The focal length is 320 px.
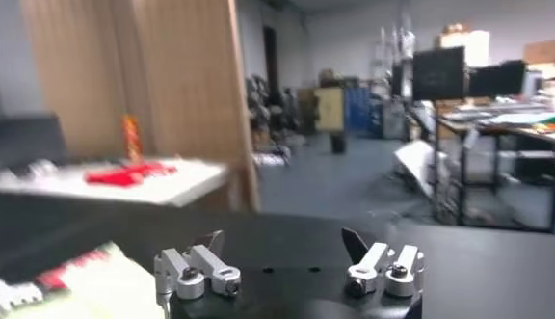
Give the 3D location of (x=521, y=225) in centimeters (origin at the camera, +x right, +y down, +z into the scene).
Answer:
(175.2, 47.0, 229.8)

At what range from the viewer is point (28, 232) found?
68.5 cm

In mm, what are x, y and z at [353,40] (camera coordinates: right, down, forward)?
(1778, -2792, 7535)

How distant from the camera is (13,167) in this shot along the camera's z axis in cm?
134.1

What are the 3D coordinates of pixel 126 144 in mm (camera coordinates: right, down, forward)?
(-980, -100, 2028)

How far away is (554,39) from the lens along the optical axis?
6168 millimetres

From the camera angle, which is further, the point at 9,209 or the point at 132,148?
the point at 132,148

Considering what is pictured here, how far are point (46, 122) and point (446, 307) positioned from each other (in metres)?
1.67

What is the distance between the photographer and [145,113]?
1666mm

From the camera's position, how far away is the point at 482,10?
21.499 feet

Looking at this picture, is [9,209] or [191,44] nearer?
[9,209]

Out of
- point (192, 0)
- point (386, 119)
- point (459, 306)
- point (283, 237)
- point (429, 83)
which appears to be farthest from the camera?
point (386, 119)

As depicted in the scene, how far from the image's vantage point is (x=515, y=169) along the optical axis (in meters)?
3.37

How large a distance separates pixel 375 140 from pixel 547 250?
19.708ft

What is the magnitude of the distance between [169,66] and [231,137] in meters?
0.47

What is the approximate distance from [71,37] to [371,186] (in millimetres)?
2977

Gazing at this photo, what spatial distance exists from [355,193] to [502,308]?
3008 mm

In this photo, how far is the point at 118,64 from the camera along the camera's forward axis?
191.3cm

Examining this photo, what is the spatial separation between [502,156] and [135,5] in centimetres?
375.3

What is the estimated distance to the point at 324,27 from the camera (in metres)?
7.65

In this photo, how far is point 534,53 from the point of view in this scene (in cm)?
583.3

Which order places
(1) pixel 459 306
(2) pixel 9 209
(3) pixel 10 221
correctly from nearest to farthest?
(1) pixel 459 306
(3) pixel 10 221
(2) pixel 9 209

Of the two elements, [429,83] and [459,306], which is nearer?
[459,306]
